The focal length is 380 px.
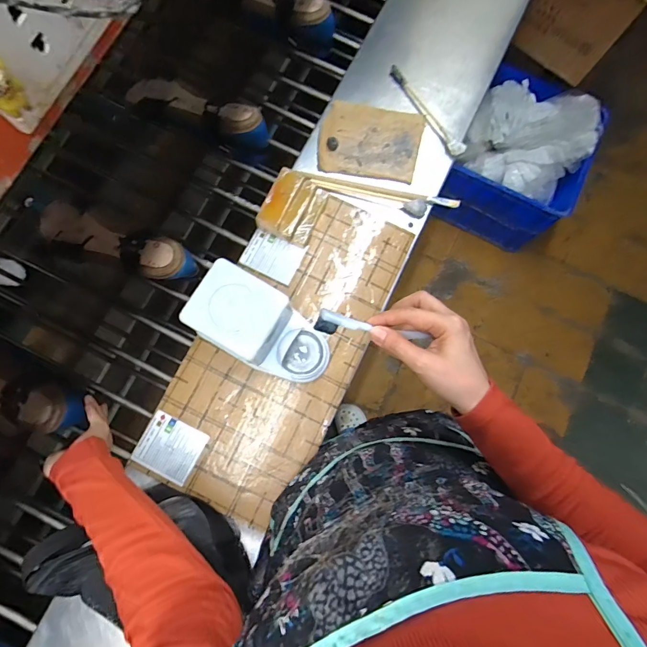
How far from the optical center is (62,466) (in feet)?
1.45

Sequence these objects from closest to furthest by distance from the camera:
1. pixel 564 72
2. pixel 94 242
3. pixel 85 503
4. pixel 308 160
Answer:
pixel 85 503
pixel 94 242
pixel 308 160
pixel 564 72

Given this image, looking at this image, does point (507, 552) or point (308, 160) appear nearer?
point (507, 552)

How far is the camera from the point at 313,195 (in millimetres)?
603

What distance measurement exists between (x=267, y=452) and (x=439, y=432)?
0.799ft

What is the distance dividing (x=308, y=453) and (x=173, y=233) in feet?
3.22

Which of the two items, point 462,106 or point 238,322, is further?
point 462,106

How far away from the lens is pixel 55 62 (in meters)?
0.21

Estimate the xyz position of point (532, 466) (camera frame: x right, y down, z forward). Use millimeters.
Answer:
(179, 122, 329)

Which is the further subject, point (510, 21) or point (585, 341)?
point (585, 341)

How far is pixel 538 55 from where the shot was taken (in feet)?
3.79

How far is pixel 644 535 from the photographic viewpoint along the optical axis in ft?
1.03

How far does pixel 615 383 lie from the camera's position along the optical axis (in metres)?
1.47

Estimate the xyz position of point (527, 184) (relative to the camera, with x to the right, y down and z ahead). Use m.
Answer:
(0.636, -0.432, 1.196)

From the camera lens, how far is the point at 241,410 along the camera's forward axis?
557 millimetres

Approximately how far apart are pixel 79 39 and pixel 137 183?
3.605ft

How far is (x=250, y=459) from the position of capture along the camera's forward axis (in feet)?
1.78

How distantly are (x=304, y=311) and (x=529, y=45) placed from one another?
1177 mm

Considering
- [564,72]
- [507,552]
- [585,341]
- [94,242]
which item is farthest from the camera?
[585,341]

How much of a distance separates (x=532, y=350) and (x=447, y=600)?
1.55 metres

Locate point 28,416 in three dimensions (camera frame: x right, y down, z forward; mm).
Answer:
(-406, 128, 528)

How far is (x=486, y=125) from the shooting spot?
1.21 metres

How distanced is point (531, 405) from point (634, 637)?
1.46 m
